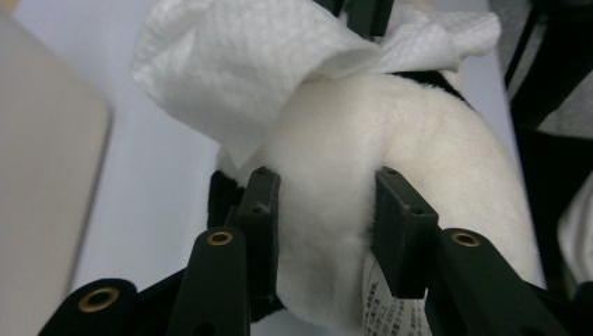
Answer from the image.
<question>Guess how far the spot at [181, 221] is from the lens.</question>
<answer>~24.1 centimetres</answer>
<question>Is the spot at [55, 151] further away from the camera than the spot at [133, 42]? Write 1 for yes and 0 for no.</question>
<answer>0</answer>
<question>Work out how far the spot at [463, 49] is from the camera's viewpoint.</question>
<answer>~13.0 centimetres</answer>
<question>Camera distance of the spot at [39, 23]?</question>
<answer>~33.2 centimetres</answer>
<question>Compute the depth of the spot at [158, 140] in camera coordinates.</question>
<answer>~26.8 centimetres</answer>
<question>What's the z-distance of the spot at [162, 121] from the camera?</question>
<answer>~27.4 centimetres</answer>
